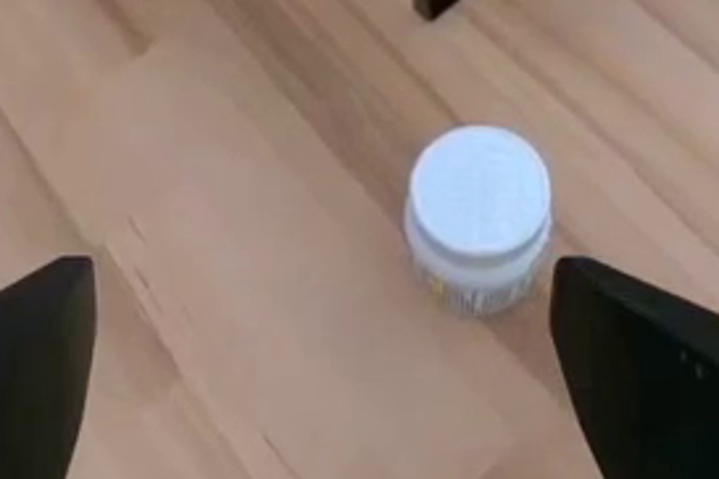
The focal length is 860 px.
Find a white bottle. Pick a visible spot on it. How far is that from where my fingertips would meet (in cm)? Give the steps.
Where the fingertips would meet: pixel (335, 288), depth ≈ 10.9 cm
White bottle: pixel (478, 206), depth ≈ 26.8 cm
Forward = object depth - fingertip depth = 26.8 - 10.9 = 15.9 cm
Right of the fingertips ≈ 6.0 cm
Down from the fingertips ≈ 0.2 cm
Distance = √(forward² + right² + down²) = √(15.9² + 6.0² + 0.2²) = 17.0 cm
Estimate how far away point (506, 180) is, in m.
0.268
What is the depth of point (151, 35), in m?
0.427
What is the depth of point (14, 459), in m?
0.079
